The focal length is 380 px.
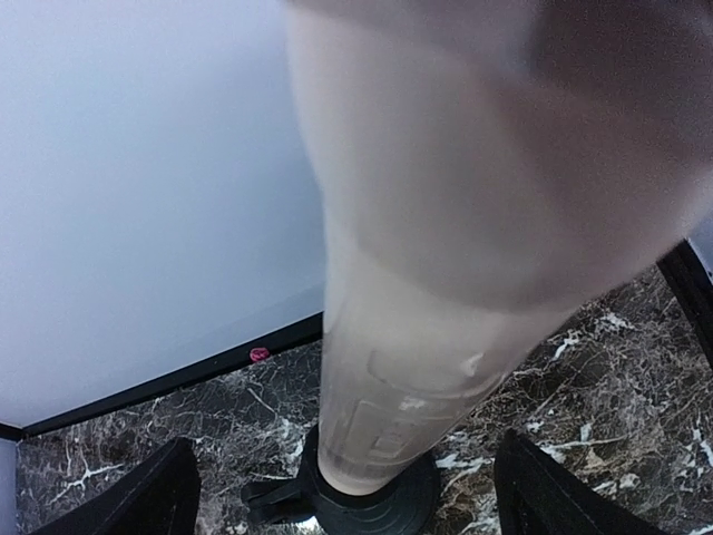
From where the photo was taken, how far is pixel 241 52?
0.551 feet

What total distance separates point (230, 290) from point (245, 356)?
107 mm

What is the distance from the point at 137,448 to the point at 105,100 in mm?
424

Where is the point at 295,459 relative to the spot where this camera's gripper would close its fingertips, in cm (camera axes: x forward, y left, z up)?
(22.9, 4.7, -12.5)

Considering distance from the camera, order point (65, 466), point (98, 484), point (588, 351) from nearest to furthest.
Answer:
point (588, 351) → point (98, 484) → point (65, 466)

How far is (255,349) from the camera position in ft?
1.318

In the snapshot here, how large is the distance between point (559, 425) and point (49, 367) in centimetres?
56.6

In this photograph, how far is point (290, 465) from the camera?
0.321 meters

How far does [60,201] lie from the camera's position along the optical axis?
20.7cm

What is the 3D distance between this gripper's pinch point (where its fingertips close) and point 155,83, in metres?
0.194

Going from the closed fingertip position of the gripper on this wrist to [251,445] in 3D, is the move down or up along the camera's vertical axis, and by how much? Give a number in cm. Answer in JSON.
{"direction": "down", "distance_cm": 12.4}

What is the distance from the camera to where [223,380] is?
396 mm

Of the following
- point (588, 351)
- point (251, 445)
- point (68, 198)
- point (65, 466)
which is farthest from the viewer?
point (65, 466)

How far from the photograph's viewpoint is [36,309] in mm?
288

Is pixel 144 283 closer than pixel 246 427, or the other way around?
pixel 144 283

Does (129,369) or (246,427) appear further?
(129,369)

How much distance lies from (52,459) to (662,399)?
2.739ft

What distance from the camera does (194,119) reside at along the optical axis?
19.3 cm

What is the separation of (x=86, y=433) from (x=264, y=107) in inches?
22.03

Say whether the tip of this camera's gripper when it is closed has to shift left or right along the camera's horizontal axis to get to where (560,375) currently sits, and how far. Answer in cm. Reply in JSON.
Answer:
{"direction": "right", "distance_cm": 17.0}

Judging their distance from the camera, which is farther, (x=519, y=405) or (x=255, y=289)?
(x=255, y=289)

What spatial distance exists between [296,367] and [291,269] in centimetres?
10.4

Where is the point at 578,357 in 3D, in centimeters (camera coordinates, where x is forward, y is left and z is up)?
(26.1, -18.6, -7.1)

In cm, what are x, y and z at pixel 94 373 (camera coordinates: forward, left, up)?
(41.7, 33.3, -13.9)

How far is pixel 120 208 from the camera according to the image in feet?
0.749

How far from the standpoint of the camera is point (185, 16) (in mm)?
144

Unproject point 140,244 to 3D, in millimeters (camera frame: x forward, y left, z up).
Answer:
(260, 155, 18)
